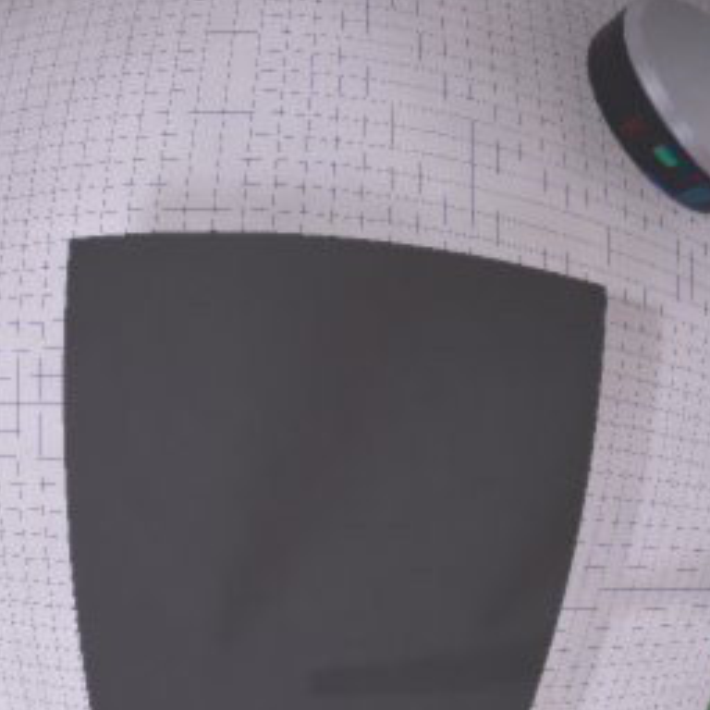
farther object (the surface at column 239, row 325 | the can located at column 669, row 126)	the can located at column 669, row 126
extra depth of the surface at column 461, row 62 over the box located at column 320, row 539	5 cm
sensor-to-surface at column 15, row 70 distance	14 cm
the surface at column 314, row 281 z distance from camera	11 cm
depth reading for the surface at column 90, row 689	10 cm
